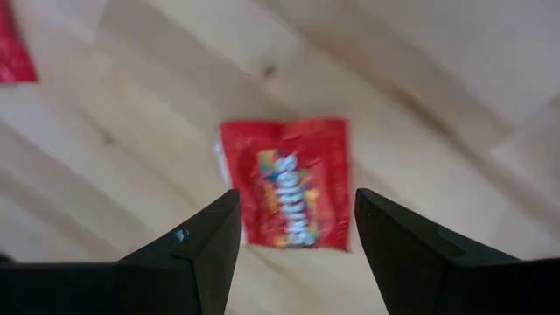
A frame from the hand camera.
1. Is the separation between the red packet at pixel (284, 157) and the tool tip below 29 millimetres? Reply YES or NO.
NO
